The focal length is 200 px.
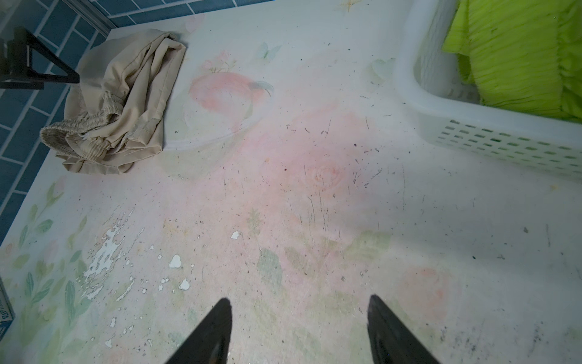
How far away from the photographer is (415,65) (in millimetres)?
156

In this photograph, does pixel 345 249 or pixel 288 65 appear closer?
pixel 345 249

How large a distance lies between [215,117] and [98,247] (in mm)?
288

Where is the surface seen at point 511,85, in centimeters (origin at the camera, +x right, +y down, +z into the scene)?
(17.3, -7.8, 16.4)

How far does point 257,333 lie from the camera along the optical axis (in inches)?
9.20

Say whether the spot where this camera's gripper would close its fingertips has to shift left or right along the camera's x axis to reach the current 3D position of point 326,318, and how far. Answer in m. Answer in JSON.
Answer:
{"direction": "right", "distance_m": 0.033}

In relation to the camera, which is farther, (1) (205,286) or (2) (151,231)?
(2) (151,231)

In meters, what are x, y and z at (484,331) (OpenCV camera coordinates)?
(0.163, 0.115, 0.177)

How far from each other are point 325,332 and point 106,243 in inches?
14.87

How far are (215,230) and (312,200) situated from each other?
14.3 cm

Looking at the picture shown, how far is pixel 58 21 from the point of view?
0.506 meters

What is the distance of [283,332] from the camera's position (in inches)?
8.88

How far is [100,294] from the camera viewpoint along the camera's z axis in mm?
318

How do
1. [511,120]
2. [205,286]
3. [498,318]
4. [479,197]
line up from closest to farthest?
[511,120]
[498,318]
[479,197]
[205,286]

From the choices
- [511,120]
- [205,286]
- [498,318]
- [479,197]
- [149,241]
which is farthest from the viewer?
[149,241]

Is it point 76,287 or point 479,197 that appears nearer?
point 479,197

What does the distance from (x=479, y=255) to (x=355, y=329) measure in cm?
13.6

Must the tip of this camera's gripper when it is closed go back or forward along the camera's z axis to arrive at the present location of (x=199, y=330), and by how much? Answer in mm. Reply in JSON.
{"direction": "back", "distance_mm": 21}

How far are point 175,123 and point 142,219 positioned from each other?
16.7 centimetres

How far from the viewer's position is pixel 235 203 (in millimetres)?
289

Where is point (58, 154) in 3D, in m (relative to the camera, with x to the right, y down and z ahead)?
(-0.510, -0.070, 0.439)

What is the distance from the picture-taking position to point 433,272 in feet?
0.654

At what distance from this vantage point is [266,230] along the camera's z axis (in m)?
0.264

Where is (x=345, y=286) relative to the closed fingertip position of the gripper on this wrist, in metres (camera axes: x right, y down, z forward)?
(0.054, 0.047, 0.125)

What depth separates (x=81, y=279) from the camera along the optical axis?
13.42 inches

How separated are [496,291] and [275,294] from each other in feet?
0.695

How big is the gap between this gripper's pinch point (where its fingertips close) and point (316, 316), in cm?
14.9
